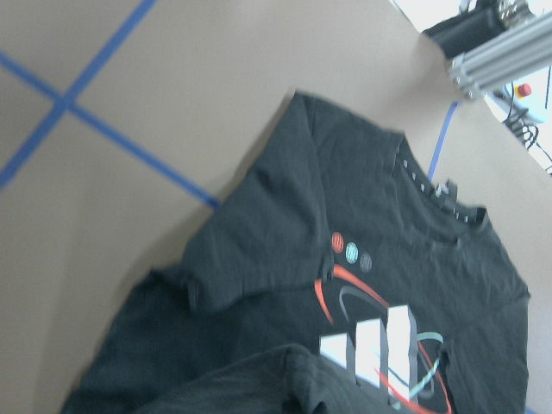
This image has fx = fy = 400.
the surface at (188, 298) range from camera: 358 mm
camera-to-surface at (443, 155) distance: 579 mm
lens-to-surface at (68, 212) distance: 322 mm
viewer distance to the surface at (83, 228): 326 mm
